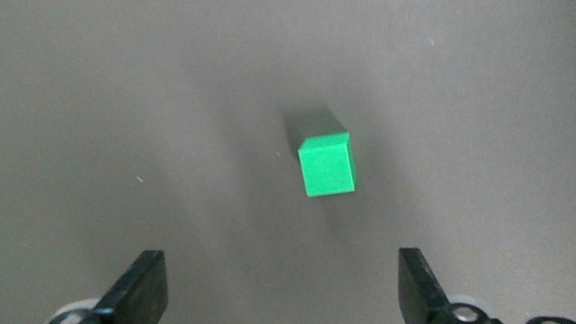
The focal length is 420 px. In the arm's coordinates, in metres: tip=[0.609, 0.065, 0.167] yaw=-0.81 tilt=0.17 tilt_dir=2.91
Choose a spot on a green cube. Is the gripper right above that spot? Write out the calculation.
Green cube: pixel (326, 160)
Where the gripper would land: (323, 170)
Offset right in the picture: about 0.002 m
Offset up in the picture: about 0.006 m
Picture right, in the arm's axes = (cos(yaw), sin(yaw)) = (cos(-0.81), sin(-0.81)) = (0.689, -0.724)
Picture up, in the arm's axes = (-sin(yaw), cos(yaw)) = (0.724, 0.689)
Move = offset right * picture right + offset up * picture up = 0.002 * (0.689, -0.724) + 0.006 * (0.724, 0.689) = (0.006, 0.003) m
New position = tip + move = (0.609, 0.065) + (0.006, 0.003) = (0.615, 0.068) m
Distance to move = sqrt(0.006^2 + 0.003^2) = 0.007 m
Lined up (within 0.02 m)? 0.007 < 0.02, so yes
